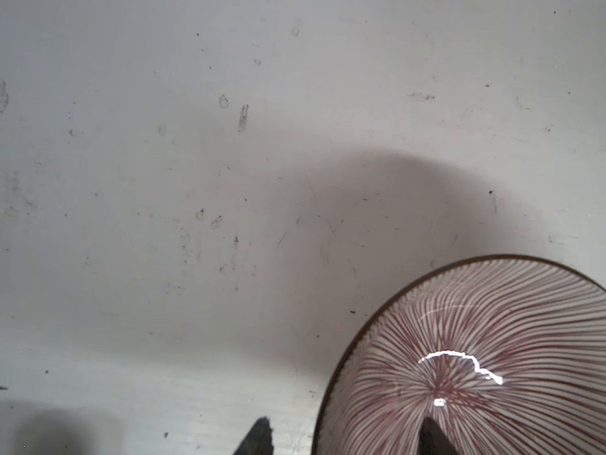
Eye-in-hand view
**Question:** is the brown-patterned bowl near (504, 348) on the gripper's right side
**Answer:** yes

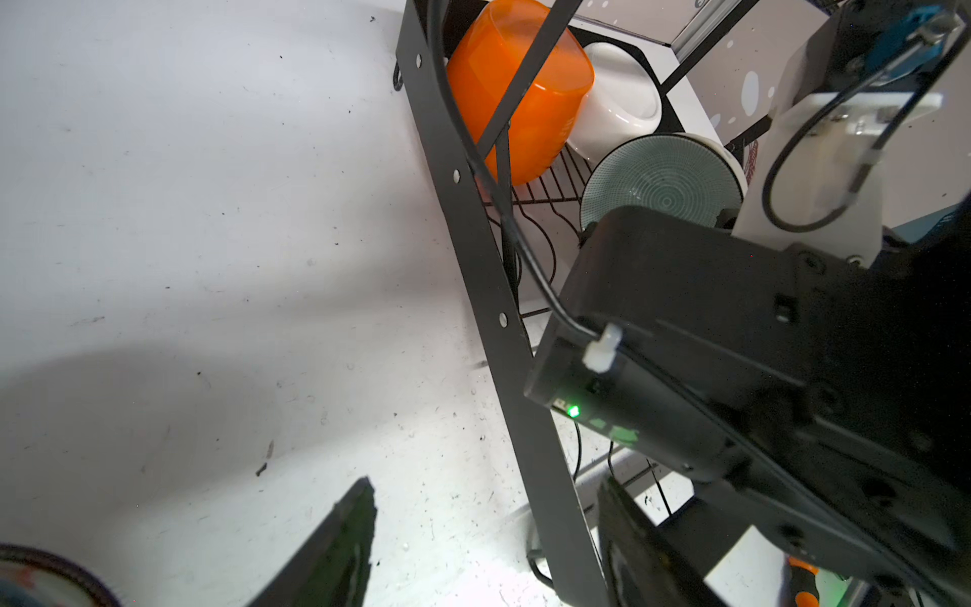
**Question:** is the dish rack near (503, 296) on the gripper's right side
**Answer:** yes

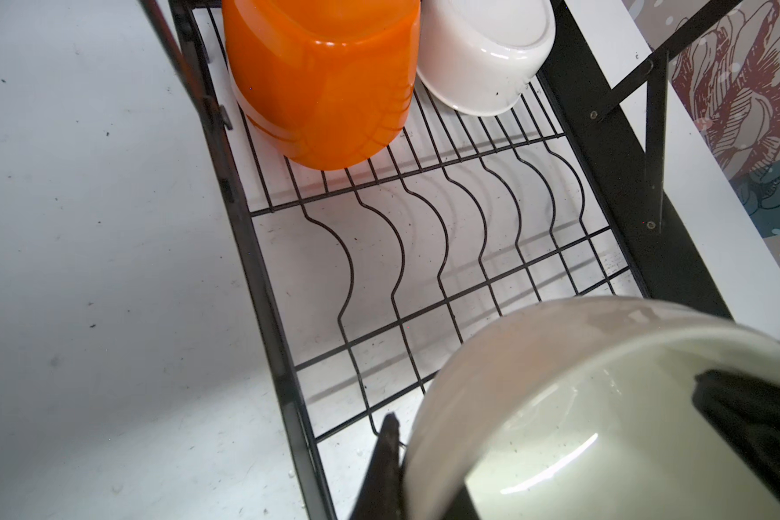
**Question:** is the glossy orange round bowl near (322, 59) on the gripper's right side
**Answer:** no

